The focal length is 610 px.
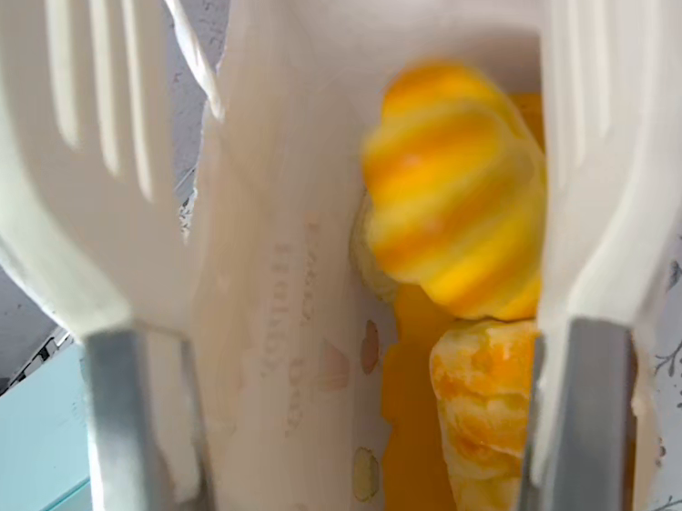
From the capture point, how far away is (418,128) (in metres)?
0.207

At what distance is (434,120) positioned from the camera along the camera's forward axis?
8.11 inches

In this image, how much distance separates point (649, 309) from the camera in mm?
63

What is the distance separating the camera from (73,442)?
17.98 inches

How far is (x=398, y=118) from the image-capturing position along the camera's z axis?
215mm

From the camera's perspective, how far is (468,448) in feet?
0.747

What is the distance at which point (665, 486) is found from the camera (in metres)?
0.327
